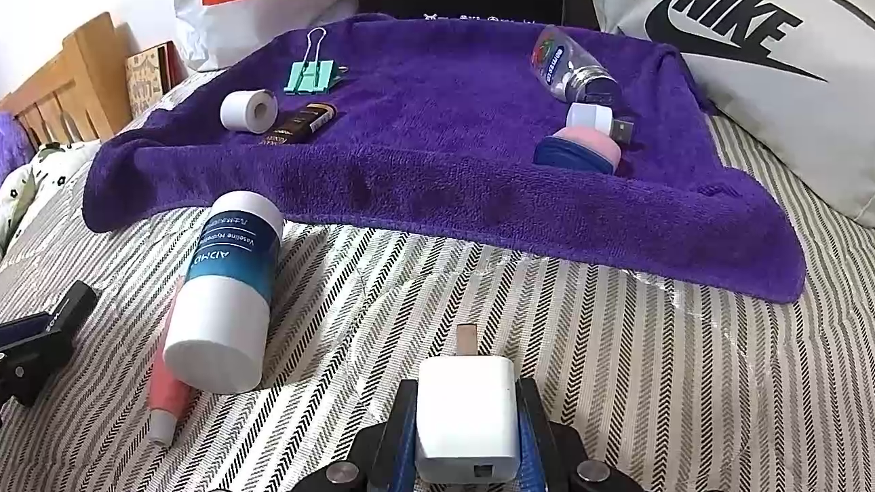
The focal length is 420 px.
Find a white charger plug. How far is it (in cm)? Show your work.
Location: (467, 406)
Edge pixels: (417, 404), (515, 404)
Apparent size = 515 - 417 = 98 px
True size ≈ 2.5 cm
Depth = focal length * true size / apparent size = 420 * 2.5 / 98 = 10.7 cm
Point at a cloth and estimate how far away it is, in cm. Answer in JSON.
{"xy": [444, 118], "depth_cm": 23.1}
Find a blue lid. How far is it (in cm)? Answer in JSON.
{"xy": [553, 151], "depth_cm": 17.4}
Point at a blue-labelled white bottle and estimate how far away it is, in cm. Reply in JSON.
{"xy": [214, 351], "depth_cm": 10.9}
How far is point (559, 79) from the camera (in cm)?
23.0
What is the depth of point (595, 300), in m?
0.148
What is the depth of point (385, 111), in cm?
24.1
